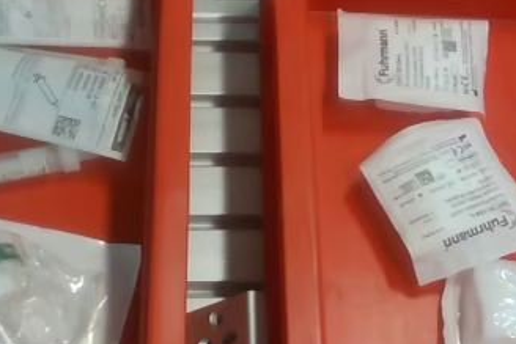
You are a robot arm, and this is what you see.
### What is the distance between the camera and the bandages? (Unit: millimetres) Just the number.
496

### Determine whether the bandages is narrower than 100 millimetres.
yes

